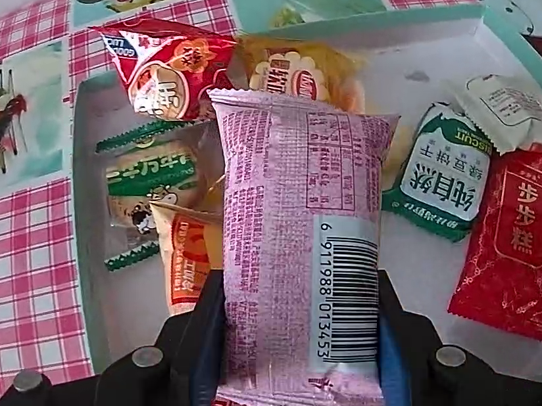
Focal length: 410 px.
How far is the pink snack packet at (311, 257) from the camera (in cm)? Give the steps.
Actual span ≈ 3.9 cm
Opposite edges: (224, 256), (377, 259)
Apparent span = sqrt((377 - 224)^2 + (259 - 256)^2) = 153 px
Distance = focal length * actual span / apparent span = 410 * 3.9 / 153 = 10.5 cm
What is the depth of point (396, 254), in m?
0.190
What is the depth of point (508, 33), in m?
0.254
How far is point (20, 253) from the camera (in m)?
0.184
